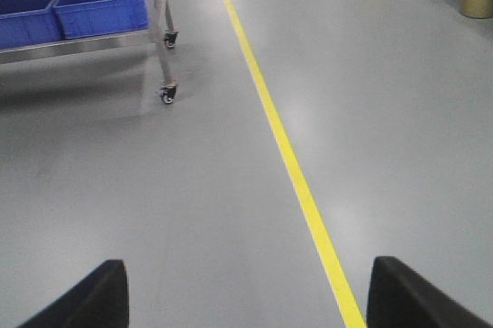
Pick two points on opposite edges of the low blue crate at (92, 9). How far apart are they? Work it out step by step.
Actual size ~ 40.6 cm
Opposite edges: (57, 14), (144, 2)
Size in the image = sqrt((144 - 57)**2 + (14 - 2)**2) = 88 px
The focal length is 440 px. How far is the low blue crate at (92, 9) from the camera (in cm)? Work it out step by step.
Distance from the camera = focal length * actual size / size in the image = 440 * 40.6 / 88 = 203.0 cm
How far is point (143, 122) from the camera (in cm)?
221.6
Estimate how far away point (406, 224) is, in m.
1.51
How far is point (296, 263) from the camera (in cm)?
142.8
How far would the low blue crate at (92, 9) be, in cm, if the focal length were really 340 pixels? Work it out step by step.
Distance from the camera = focal length * actual size / size in the image = 340 * 40.6 / 88 = 156.9 cm
